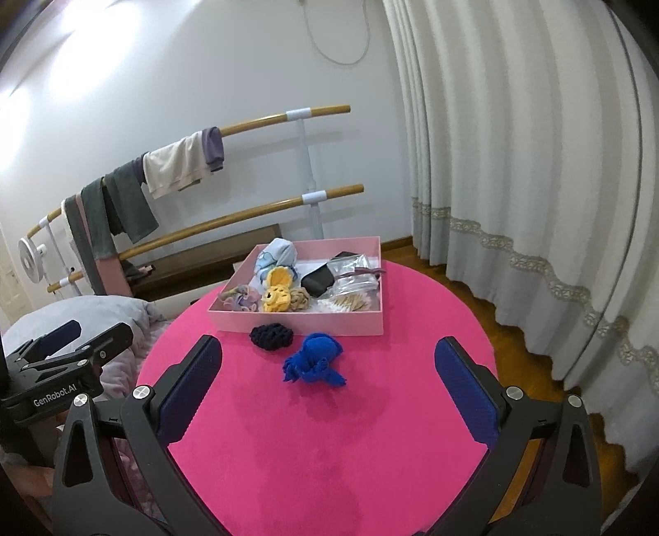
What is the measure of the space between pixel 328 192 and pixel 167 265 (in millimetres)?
1096

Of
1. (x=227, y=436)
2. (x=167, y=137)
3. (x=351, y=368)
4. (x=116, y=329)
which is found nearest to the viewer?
(x=116, y=329)

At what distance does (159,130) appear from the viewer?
1.141 meters

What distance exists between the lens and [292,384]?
30.2cm

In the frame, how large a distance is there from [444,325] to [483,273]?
1065 mm

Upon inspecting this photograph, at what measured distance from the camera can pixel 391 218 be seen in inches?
74.54

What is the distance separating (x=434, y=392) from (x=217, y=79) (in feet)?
5.571

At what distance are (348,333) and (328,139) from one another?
4.759 ft

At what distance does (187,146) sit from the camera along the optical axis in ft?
3.378

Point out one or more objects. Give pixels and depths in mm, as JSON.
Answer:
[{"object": "round pink table", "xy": [330, 454], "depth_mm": 215}, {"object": "pink box", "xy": [297, 320], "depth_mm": 359}]

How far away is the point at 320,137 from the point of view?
4.830 ft

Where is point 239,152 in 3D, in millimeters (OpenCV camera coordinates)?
(-535, -697, 1390)

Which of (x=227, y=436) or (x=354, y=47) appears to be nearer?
(x=227, y=436)

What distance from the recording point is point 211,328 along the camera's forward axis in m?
0.420

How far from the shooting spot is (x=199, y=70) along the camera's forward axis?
1.035 meters

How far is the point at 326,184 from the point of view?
1642 millimetres

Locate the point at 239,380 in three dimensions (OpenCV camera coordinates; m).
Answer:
(-0.121, 0.160, 0.315)

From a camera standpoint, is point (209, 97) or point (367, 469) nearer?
point (367, 469)
